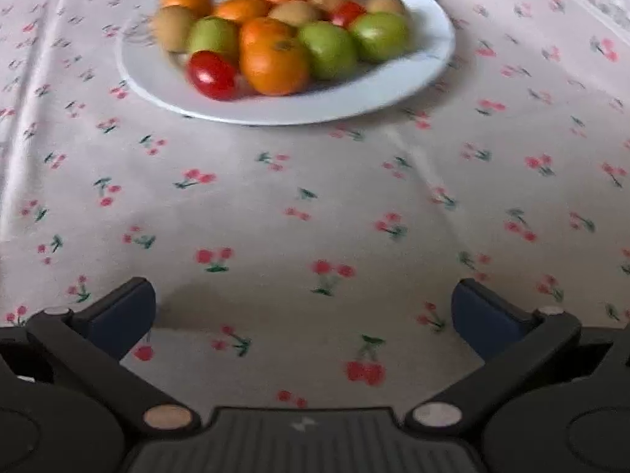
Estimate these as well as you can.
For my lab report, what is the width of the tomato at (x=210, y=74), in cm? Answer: approx. 1.9 cm
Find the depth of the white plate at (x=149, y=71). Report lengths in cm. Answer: approx. 23.2 cm
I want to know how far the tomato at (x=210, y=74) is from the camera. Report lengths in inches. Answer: approx. 8.1 in
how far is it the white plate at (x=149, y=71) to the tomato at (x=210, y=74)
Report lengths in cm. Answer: approx. 4.8 cm
